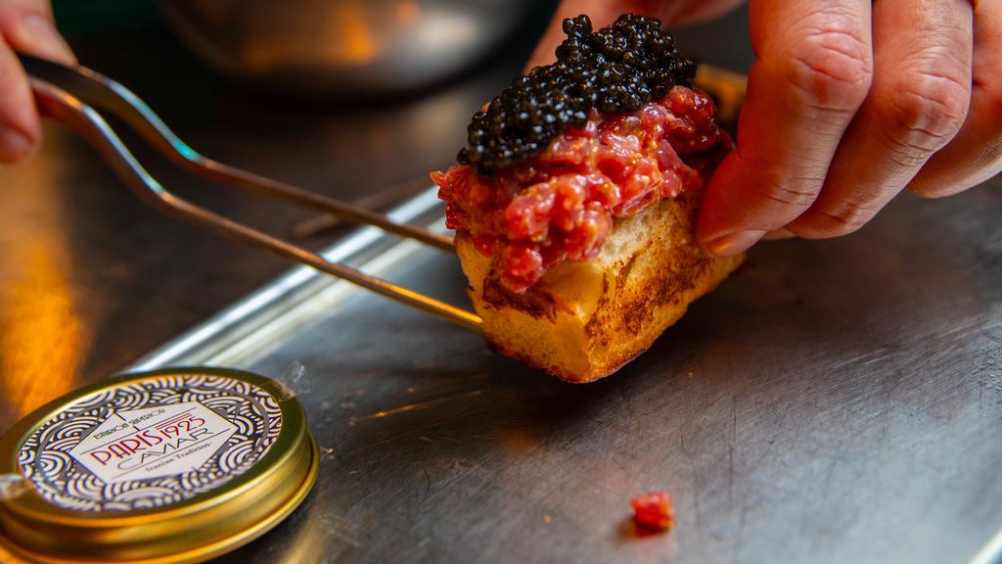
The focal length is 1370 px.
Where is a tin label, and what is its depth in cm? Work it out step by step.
Position in the image: (151, 444)
Opposite edges: (22, 472), (281, 413)
Apparent size = √((281 − 22)² + (472 − 413)²) = 266 px
Physical size ≈ 4.6 cm
Depth = focal length × physical size ÷ apparent size = 1370 × 4.6 ÷ 266 = 23.7 cm
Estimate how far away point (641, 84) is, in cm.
24.5
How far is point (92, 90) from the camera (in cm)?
29.4
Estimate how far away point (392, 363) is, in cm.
27.8
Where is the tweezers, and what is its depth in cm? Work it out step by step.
Position in the image: (118, 102)
Opposite edges: (18, 57), (478, 322)
Apparent size = √((478 − 18)² + (322 − 57)²) = 531 px
Physical size ≈ 11.3 cm
Depth = focal length × physical size ÷ apparent size = 1370 × 11.3 ÷ 531 = 29.2 cm
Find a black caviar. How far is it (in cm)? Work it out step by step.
Position in the image: (576, 88)
Opposite edges: (458, 157), (670, 36)
Apparent size = √((670 − 458)² + (157 − 36)²) = 244 px
Physical size ≈ 4.3 cm
Depth = focal length × physical size ÷ apparent size = 1370 × 4.3 ÷ 244 = 24.1 cm
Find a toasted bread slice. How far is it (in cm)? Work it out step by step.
Position in the image: (598, 294)
Opposite edges: (484, 336), (743, 256)
Apparent size = √((743 − 484)² + (336 − 256)²) = 271 px
Physical size ≈ 5.0 cm
Depth = focal length × physical size ÷ apparent size = 1370 × 5.0 ÷ 271 = 25.3 cm
